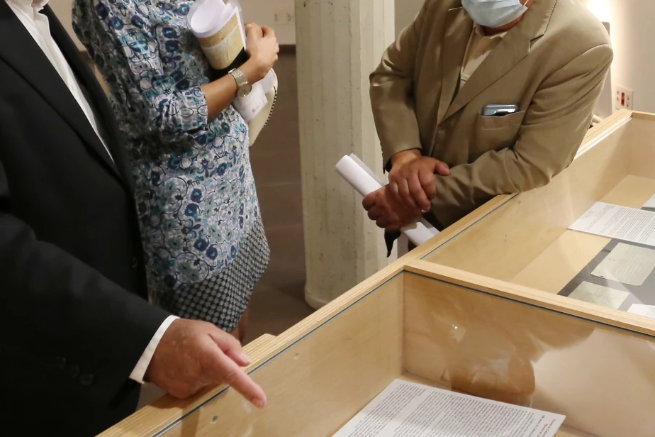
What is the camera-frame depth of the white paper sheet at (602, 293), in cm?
144.4
